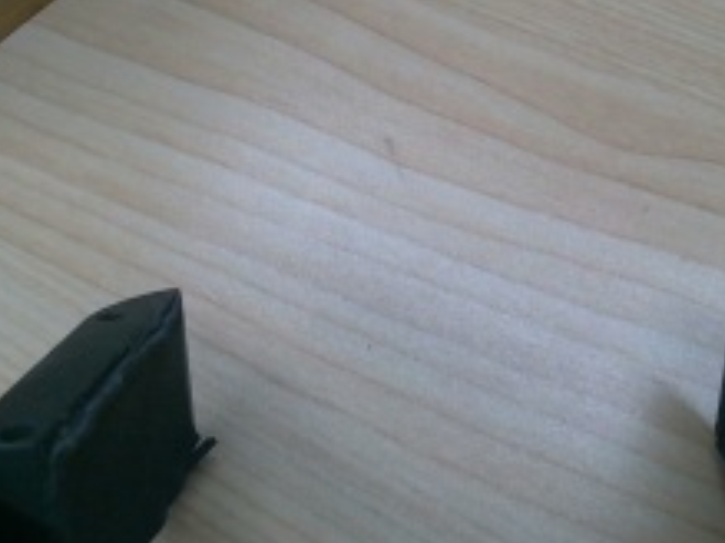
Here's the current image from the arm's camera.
What's the depth to the point at [319, 336]? Answer in a sentence.
The z-distance from the camera to the point at [319, 336] is 111 mm.

I need to know: is the point at [438, 8] over 200 mm from the camera?
no

Estimate depth: the point at [713, 104]. Tell me briefly.
The point at [713, 104] is at a depth of 132 mm.

please estimate depth for the point at [647, 104]
Answer in a sentence.
Relative to the camera, the point at [647, 104] sits at a depth of 133 mm.

nearer the camera? the point at [94, 130] or the point at [455, 332]
Answer in a sentence.
Of the point at [94, 130] and the point at [455, 332], the shallower in depth is the point at [455, 332].

If you measured straight from the point at [438, 8] to the point at [713, 104] with a ruler, what would you get? Answer in a sentence.
The vector from the point at [438, 8] to the point at [713, 104] has a length of 57 mm.

How far away from the viewer does the point at [210, 180] sit? Tell me briefly.
The point at [210, 180] is at a depth of 126 mm.

